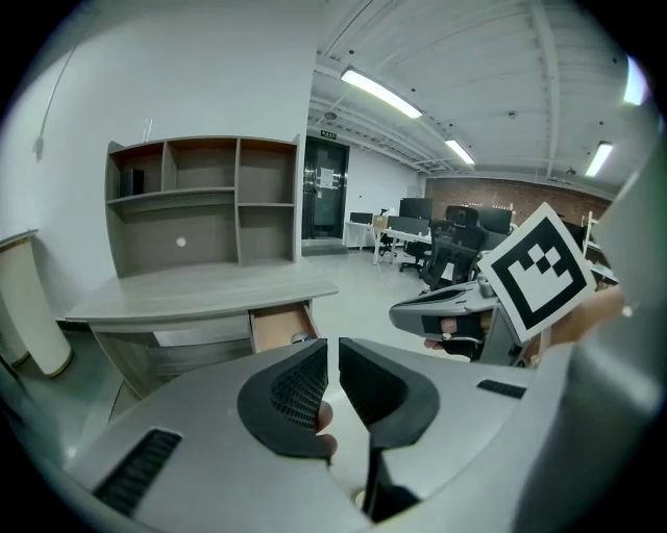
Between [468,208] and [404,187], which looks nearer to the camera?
[468,208]

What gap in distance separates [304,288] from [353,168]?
383.6 cm

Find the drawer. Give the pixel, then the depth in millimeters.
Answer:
(280, 325), 498 millimeters

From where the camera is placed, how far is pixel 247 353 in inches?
26.21

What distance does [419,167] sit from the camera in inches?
152.82

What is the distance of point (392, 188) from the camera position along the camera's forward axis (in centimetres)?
405.0

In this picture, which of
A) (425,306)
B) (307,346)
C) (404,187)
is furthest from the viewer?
(404,187)

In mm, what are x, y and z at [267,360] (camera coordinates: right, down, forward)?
(-35, 52, 73)

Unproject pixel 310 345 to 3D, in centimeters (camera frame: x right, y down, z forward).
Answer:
(-1.5, 5.4, 9.5)

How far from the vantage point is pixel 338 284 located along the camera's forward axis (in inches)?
82.89

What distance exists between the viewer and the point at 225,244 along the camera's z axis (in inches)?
26.43

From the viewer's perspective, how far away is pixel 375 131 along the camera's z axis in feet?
8.799

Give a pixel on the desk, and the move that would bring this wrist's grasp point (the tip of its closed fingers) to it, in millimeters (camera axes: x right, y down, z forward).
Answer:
(198, 292), offset (-429, 37, 292)

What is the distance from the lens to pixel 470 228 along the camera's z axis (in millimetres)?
1022

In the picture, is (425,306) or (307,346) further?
(425,306)

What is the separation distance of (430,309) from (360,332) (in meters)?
1.258

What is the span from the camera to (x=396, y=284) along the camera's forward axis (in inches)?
87.02

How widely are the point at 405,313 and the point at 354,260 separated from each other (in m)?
3.092

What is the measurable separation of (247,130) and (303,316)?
868mm
